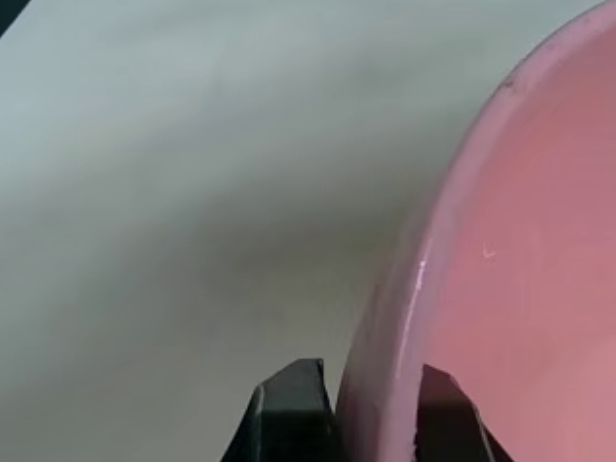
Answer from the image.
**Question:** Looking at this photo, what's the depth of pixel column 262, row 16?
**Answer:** Around 30.3 centimeters

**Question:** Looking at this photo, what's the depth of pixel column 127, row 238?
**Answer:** Around 25.4 centimeters

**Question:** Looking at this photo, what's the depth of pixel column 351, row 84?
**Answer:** Around 30.0 centimeters

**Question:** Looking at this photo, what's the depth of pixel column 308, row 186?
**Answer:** Around 27.8 centimeters

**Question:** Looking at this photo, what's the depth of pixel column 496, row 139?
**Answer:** Around 7.8 centimeters

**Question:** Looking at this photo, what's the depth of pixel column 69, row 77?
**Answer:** Around 27.4 centimeters

